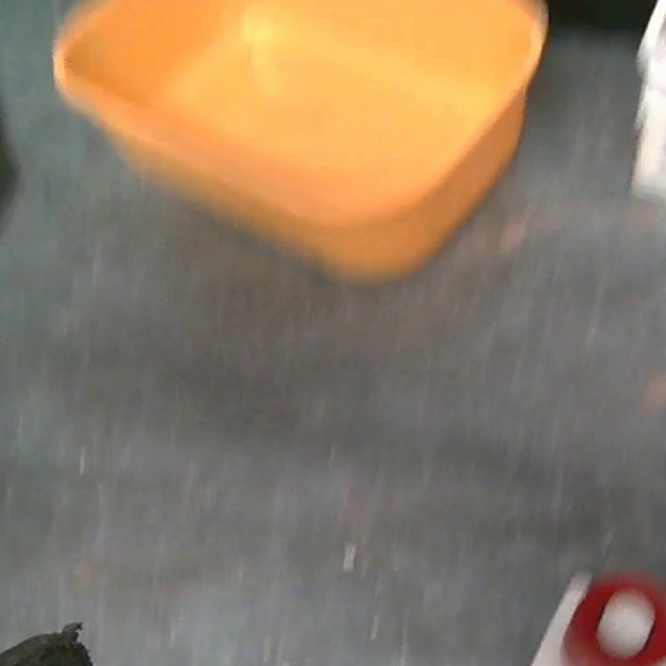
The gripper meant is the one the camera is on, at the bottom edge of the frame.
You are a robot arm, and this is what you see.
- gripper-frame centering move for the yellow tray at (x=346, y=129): left by 3.6 centimetres, up by 4.5 centimetres
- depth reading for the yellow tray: 40.3 centimetres
